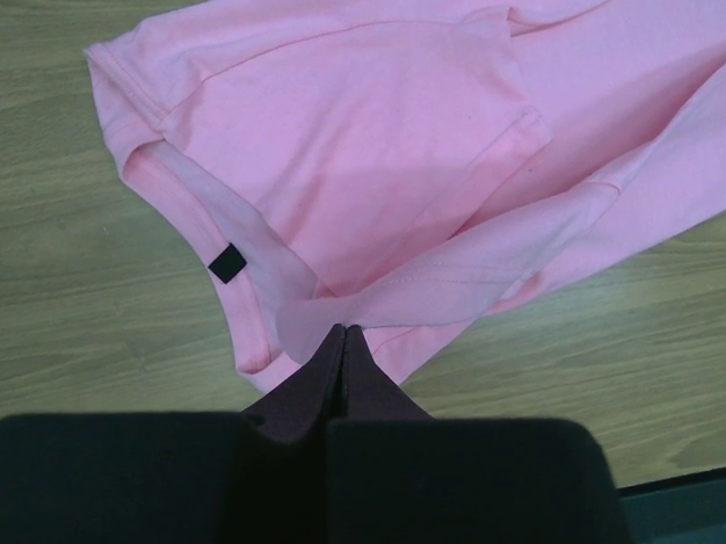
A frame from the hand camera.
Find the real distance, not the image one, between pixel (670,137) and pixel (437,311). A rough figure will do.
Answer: About 0.20m.
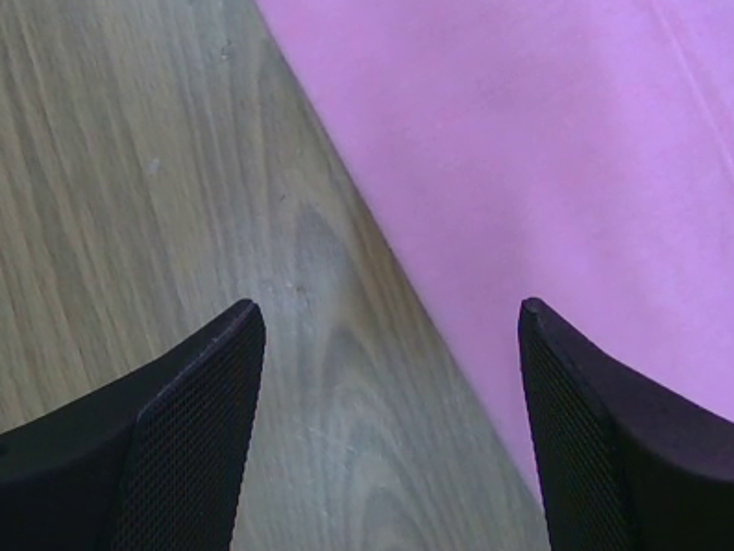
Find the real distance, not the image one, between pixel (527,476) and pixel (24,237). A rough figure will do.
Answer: About 0.16m.
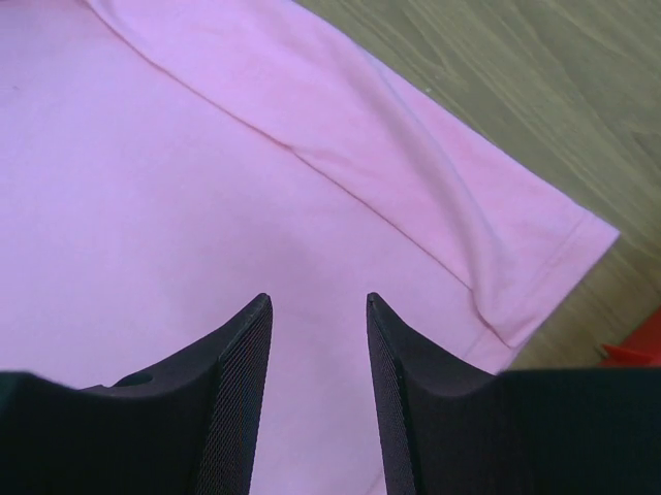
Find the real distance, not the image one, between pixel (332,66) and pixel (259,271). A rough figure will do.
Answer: About 0.15m.
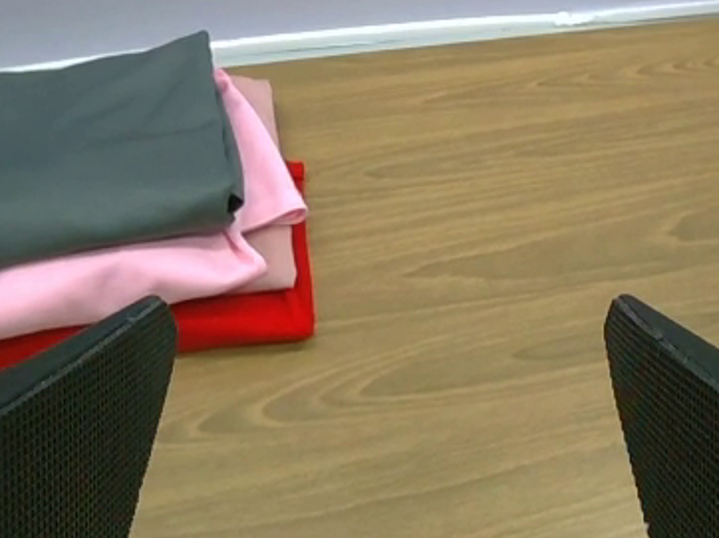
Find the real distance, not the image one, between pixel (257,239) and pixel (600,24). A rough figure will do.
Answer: About 0.40m.
